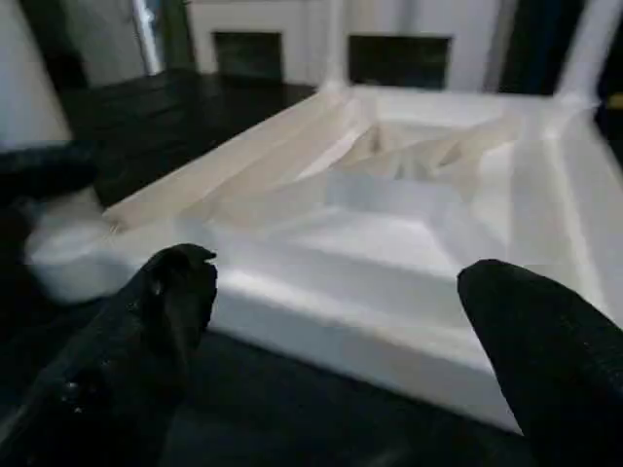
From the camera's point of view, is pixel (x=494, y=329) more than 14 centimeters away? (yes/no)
No
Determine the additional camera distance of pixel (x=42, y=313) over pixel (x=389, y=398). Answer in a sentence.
That's about 5.8 centimeters.
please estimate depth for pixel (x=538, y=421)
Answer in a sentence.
I'd say 6.9 centimeters.
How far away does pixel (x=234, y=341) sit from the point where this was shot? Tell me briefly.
Roughly 21.9 centimeters.
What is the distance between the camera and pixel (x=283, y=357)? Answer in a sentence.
That's 20.9 centimeters.
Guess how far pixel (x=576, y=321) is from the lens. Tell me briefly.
Estimated at 6.5 centimeters.
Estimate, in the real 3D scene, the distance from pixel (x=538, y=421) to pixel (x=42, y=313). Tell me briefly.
Roughly 27.7 centimeters in a straight line.
